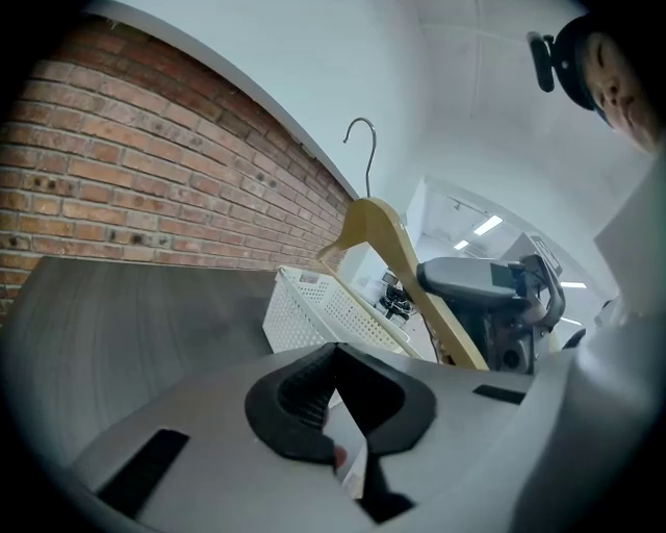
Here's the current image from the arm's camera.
[request] What is the depth value of the container at pixel (303,313)?
[reply] roughly 325 mm
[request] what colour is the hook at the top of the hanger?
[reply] the hook is silver.
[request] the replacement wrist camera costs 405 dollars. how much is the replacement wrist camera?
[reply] it costs 405 dollars.
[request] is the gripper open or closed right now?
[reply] it's hard to tell from this view whether the gripper is open or closed.
[request] What is the distance between the container at pixel (303,313) and the point at (308,205), measured point to point?
[reply] roughly 735 mm
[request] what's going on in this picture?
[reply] a fisheye view from a gripper shows a wooden hanger, a white plastic basket on a dark grey surface, a brick-patterned wall, and part of a person wearing a black cap at the upper right.
